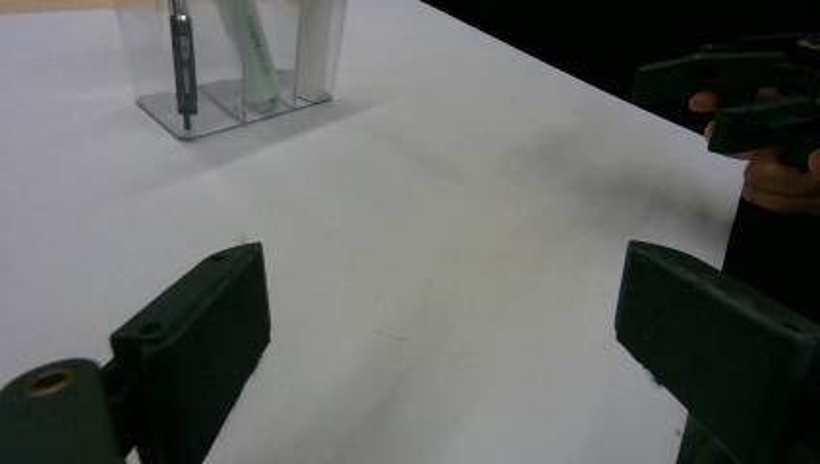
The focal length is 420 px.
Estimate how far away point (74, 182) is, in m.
0.21
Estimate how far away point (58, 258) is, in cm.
17.8
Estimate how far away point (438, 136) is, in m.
0.34
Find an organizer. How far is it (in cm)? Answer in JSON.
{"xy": [231, 58], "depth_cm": 24.2}
